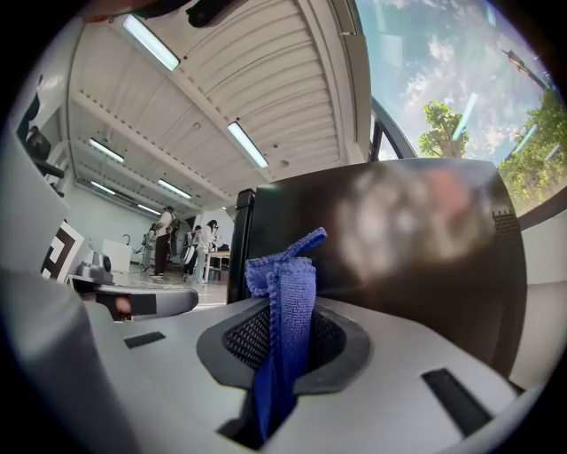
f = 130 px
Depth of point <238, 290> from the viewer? 0.13 m.
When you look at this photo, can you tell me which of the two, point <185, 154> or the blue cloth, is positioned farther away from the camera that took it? Point <185, 154>.
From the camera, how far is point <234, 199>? 4.83 m.
